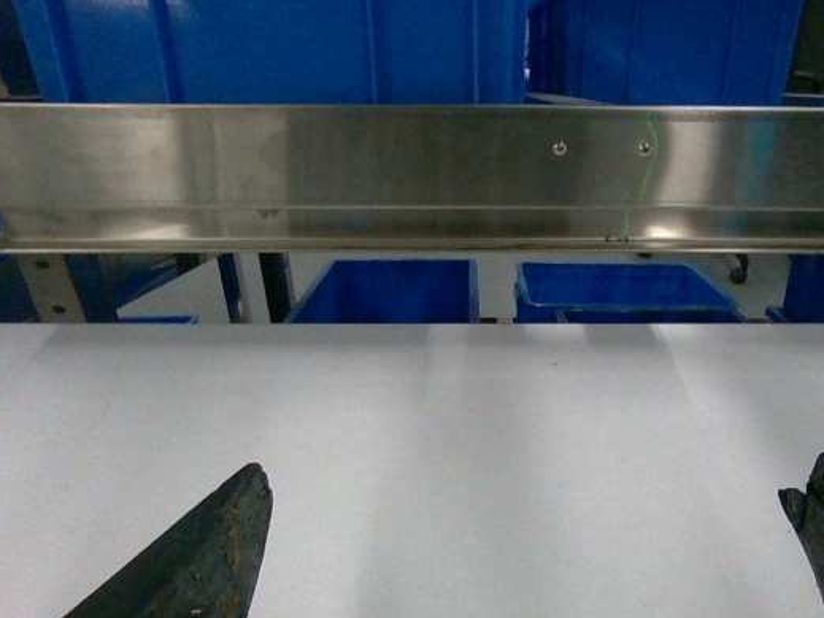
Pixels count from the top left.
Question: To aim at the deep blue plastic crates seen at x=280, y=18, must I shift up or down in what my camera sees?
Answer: up

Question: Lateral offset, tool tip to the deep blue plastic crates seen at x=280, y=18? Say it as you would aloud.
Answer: left: thirteen centimetres

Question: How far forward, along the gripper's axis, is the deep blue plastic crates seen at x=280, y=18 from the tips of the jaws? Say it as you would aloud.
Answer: thirty-seven centimetres

